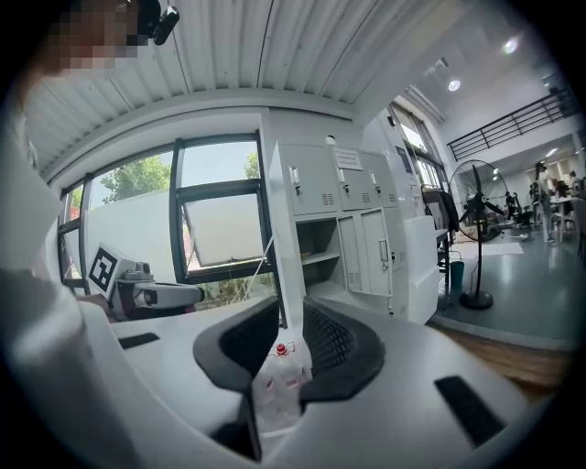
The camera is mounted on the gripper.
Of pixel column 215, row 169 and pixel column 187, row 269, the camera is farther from pixel column 215, row 169.
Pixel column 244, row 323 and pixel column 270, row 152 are 1.339 m apart.
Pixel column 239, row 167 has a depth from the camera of 1.396 m.
